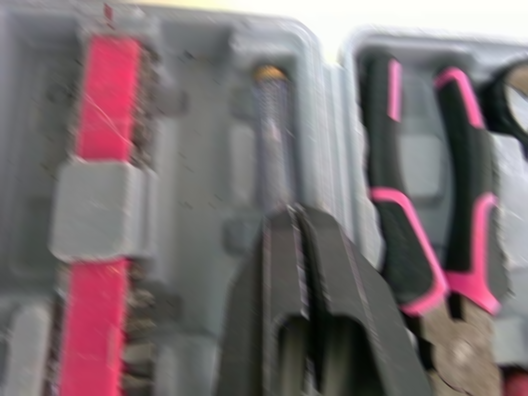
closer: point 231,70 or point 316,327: point 316,327
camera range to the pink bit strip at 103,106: 10.3 centimeters
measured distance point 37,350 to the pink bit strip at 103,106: 7.4 centimeters
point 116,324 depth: 9.1 centimeters
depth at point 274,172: 10.9 centimeters
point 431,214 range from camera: 12.5 centimeters
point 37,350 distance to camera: 8.9 centimeters
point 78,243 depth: 9.3 centimeters
